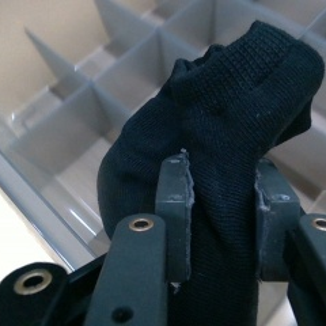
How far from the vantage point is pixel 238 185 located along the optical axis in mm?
82

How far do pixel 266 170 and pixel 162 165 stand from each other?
3.2cm

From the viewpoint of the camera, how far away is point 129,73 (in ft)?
0.654

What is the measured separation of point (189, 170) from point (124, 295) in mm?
43

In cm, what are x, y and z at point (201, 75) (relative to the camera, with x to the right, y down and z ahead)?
(1.1, -2.5, 8.3)

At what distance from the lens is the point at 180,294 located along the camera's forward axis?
0.082m

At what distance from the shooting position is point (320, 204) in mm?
178

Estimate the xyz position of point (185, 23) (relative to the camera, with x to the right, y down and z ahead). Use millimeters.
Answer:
(16, -99, 208)

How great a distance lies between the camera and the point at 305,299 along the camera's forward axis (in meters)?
0.060

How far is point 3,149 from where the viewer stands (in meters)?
0.137

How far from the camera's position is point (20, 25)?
20.7 centimetres

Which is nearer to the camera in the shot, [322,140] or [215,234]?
[215,234]

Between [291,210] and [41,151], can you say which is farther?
[41,151]

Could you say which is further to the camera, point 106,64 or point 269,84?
point 106,64

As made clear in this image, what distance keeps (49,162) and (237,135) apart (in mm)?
153

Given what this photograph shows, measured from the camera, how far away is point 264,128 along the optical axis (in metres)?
0.080

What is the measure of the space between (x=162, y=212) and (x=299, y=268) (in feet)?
0.113
